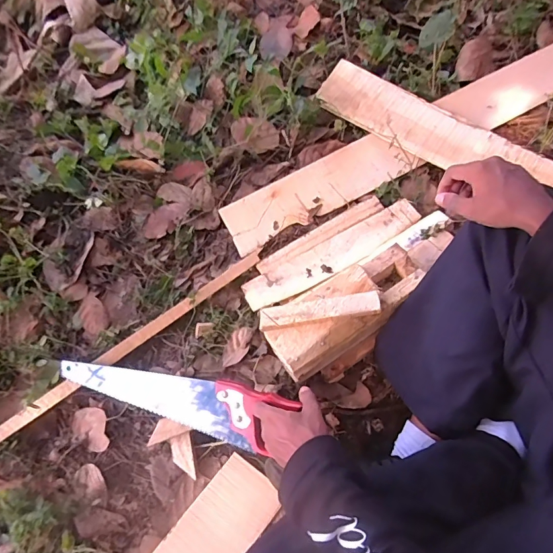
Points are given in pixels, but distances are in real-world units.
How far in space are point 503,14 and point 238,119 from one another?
0.66 metres

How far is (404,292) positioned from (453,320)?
0.10 metres

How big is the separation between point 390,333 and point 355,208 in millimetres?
268

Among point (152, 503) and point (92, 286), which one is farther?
point (92, 286)

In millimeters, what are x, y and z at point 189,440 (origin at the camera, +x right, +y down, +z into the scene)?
(-133, 260, 658)

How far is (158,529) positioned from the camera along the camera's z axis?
24.76 inches

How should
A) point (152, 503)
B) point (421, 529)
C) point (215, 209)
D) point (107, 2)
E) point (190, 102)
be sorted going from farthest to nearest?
point (107, 2) > point (190, 102) > point (215, 209) > point (152, 503) > point (421, 529)

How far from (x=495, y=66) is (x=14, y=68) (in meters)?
1.16

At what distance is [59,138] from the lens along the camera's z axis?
100.3 centimetres

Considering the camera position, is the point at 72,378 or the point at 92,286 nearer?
the point at 72,378

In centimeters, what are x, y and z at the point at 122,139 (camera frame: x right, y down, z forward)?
(-33.3, -29.6, 102.6)

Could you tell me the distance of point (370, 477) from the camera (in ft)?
1.54

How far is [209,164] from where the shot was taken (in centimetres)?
93.9

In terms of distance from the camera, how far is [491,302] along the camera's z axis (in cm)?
51.4

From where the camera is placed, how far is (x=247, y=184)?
2.945 feet

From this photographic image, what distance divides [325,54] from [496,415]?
2.597 feet

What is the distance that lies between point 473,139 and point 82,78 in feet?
2.97

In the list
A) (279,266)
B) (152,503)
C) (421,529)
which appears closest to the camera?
(421,529)

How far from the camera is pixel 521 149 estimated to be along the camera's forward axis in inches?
30.69

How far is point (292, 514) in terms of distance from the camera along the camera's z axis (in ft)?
1.48

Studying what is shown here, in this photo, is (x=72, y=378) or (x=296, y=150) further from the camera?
(x=296, y=150)

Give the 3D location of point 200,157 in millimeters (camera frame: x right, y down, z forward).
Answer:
(-150, -242, 933)

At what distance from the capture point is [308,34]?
1.02 m
